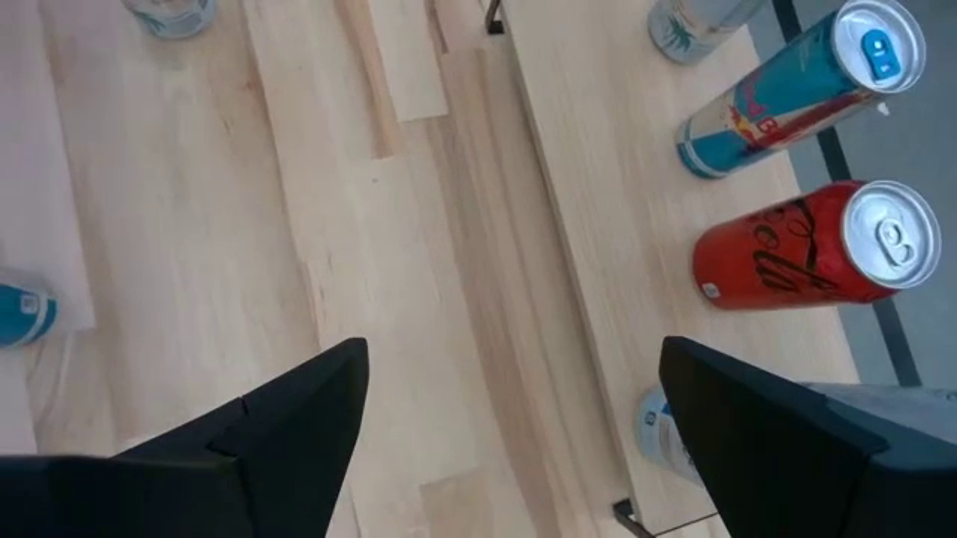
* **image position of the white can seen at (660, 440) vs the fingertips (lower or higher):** lower
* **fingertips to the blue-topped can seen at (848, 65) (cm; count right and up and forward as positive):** [17.1, 6.8, 15.9]
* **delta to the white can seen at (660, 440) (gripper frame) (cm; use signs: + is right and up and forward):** [10.5, -14.7, 14.8]
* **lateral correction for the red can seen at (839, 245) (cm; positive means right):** 16.8
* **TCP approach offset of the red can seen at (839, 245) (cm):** 12.8
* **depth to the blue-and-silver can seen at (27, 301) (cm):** 29.5
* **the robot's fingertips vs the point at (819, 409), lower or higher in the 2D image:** higher
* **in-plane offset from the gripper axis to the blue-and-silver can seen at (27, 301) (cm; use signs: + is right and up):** [-28.5, -6.5]
